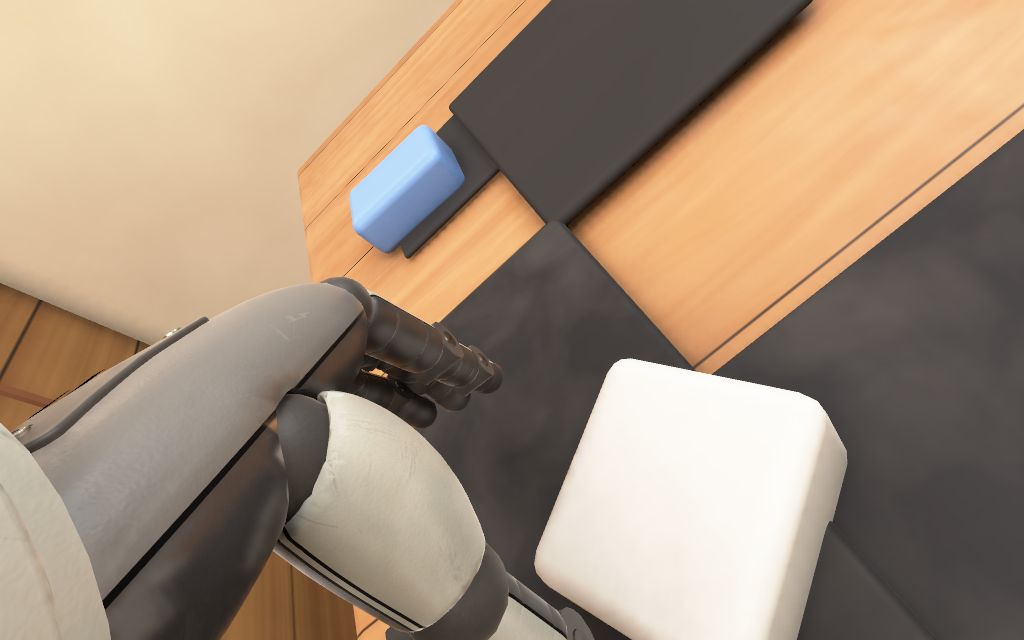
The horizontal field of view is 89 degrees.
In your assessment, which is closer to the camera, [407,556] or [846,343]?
[407,556]

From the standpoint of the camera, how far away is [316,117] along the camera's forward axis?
0.776 m

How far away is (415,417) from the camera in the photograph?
18.2 centimetres

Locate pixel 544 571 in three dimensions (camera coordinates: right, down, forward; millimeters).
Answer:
(10, 78, 162)

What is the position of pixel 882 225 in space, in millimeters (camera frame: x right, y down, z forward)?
(141, -36, 200)

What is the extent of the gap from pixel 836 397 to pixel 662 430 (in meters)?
0.066

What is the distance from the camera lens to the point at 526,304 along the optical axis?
10.91 inches

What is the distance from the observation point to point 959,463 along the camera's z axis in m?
0.150

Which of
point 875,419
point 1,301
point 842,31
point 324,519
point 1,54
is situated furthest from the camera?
point 1,301

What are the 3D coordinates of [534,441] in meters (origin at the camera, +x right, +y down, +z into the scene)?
(0.010, 0.054, 0.232)

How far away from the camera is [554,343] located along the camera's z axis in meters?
0.252

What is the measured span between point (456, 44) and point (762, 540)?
0.558m

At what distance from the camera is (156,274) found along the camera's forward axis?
83.3cm

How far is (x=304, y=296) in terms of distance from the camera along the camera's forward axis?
0.319ft

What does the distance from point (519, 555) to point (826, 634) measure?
0.106 metres

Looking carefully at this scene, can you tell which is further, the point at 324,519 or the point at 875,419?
the point at 875,419

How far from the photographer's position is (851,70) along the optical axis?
242mm

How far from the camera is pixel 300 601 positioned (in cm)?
78.4

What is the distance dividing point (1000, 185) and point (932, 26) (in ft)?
0.322

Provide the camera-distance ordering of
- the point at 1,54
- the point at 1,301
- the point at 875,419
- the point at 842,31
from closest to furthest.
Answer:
the point at 875,419, the point at 842,31, the point at 1,54, the point at 1,301

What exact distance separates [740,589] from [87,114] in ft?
2.895

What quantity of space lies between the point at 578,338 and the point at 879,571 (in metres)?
0.136

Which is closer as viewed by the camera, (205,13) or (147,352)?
(147,352)
